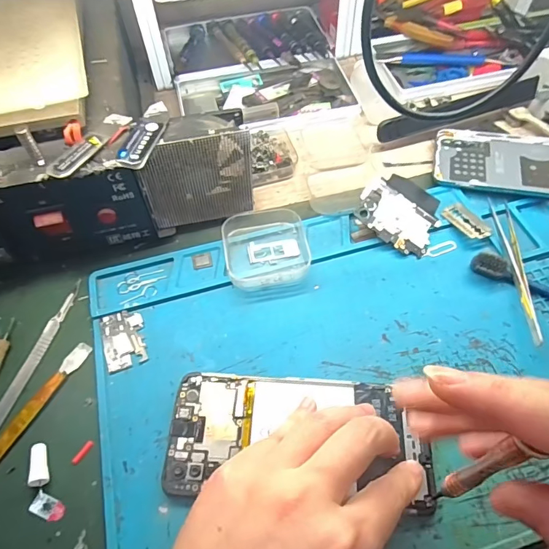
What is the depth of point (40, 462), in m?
0.248
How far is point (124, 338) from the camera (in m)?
0.295
